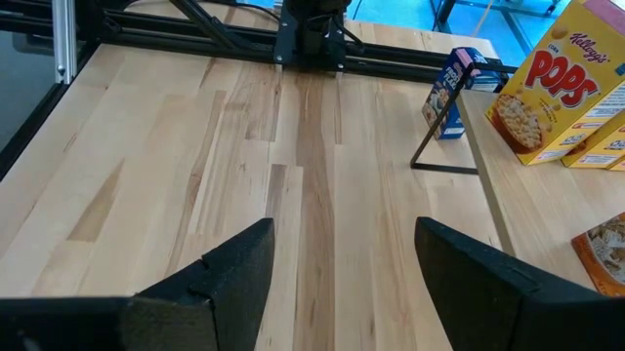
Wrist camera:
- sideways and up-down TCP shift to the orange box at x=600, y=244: 8 inches right, 3 inches down
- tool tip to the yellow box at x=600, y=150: 12 inches
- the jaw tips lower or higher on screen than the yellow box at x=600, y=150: lower
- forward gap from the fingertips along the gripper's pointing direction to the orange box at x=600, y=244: 4 inches
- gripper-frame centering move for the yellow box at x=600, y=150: 10 inches right, 1 inch down
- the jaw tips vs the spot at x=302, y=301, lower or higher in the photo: higher
